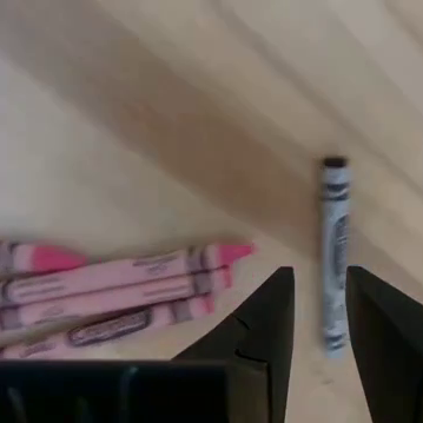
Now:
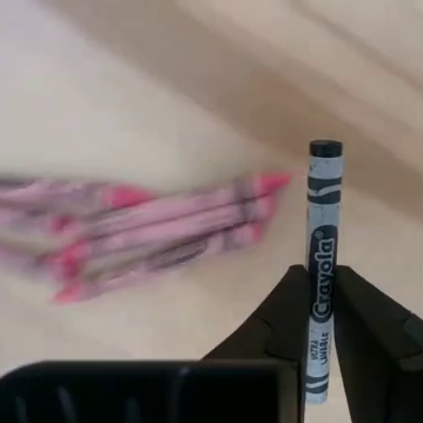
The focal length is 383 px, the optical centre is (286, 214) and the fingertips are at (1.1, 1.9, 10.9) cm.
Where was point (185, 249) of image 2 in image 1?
[121, 321]
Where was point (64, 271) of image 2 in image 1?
out of view
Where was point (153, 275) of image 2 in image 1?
[80, 350]
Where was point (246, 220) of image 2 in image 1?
[199, 293]
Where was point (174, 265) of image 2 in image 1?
[106, 340]
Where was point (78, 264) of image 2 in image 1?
out of view
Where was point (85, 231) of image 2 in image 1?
out of view
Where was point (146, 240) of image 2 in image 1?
[72, 312]
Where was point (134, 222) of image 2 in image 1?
[58, 290]
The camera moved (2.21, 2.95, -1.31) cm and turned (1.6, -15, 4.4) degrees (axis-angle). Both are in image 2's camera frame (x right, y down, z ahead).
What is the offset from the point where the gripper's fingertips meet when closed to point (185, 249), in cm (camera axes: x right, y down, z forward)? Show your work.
Same point in image 1: (121, 321)
Lens distortion: small
Corrected for the turn = (121, 321) rotated by (-1.6, 15, -4.4) degrees = (237, 333)
Disparity in y = 333 − 249 = 84 px
Pixels from centre = 333 − 214 = 119 px
Depth = (focal length × move down − pixels from centre × move ahead) / disparity = (383 × 2.95 − 119 × (-1.31)) / 84 = (1129.85 − (-155.89)) / 84 = 1285.74 / 84 = 15.3 cm
Right of the camera = (x − centre x) × depth / focal length = (185 − 286) × 15.3 / 383 = -4.0 cm
Down from the camera = (y − centre y) × depth / focal length = (249 − 214) × 15.3 / 383 = 1.4 cm
Offset = (right, down, depth) − fingertips = (-4.0, 1.4, 15.3) − (1.1, 1.9, 10.9) = (-5.1, -0.5, 4.4) cm
Between the fingers? no
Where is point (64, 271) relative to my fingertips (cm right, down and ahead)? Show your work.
Same point in image 1: out of view, so can't triangulate
Depth by eye ≈ 15.4 cm
Right of the camera ≈ -9.1 cm
Down from the camera ≈ 2.3 cm
Offset = (right, down, depth) − fingertips = (-9.1, 2.3, 15.4) − (1.1, 1.9, 10.9) = (-10.2, 0.4, 4.5) cm
Between the fingers? no
